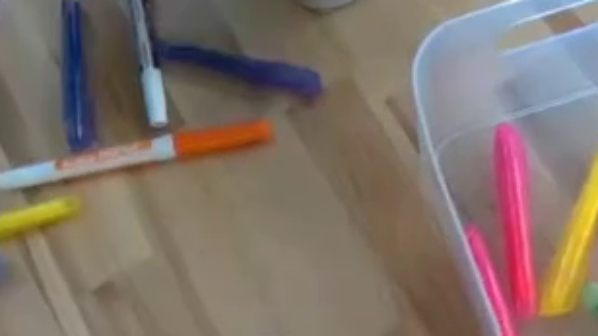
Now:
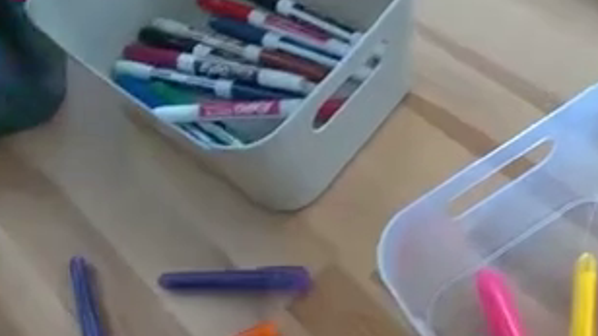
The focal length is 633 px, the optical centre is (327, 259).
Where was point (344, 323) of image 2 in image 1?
[345, 142]
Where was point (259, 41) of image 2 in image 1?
out of view
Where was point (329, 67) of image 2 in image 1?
out of view
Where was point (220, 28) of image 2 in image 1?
out of view
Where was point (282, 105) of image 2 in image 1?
out of view
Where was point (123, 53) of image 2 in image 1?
out of view
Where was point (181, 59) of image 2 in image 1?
out of view
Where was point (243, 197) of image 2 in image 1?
out of view
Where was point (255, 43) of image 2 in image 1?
out of view
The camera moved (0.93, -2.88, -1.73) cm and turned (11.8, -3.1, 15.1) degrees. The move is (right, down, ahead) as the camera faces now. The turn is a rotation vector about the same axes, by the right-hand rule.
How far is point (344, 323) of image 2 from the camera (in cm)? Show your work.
In image 1: (345, 142)
Lens distortion: small
Without the rotation = (345, 142) rotated by (-11.8, 3.1, -15.1) degrees = (365, 267)
Disparity in y = 267 - 323 = -56 px
Pixels from centre = 267 - 259 = 8 px
Depth = (focal length * move down - pixels from centre * move ahead) / disparity = (633 * (-2.88) - 8 * (-1.73)) / (-56) = (-1823.04 - (-13.84)) / (-56) = -1809.2 / (-56) = 32.3 cm
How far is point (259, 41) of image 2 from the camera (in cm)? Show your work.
In image 1: out of view, so can't triangulate
Estimated depth ~ 39.5 cm
